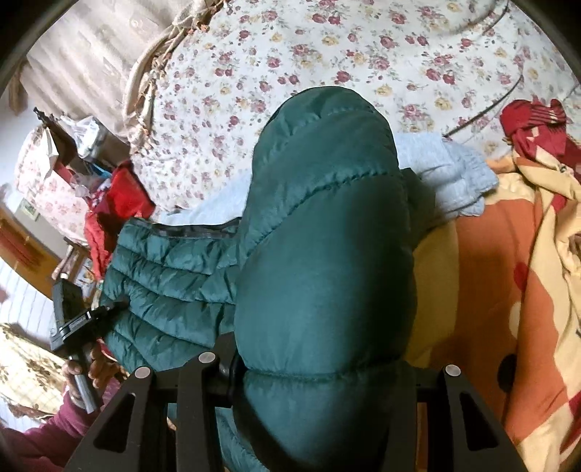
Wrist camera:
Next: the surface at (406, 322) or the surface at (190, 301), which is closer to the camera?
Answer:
The surface at (406, 322), by the look of it.
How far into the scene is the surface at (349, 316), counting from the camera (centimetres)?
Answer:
Depth: 5.6 centimeters.
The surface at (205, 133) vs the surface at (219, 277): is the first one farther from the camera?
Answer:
Yes
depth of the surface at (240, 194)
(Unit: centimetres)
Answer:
Somewhere near 46.3 centimeters.
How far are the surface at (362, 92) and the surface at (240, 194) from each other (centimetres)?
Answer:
About 32.1 centimeters apart.
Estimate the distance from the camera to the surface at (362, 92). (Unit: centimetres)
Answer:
Its depth is about 28.3 centimeters.
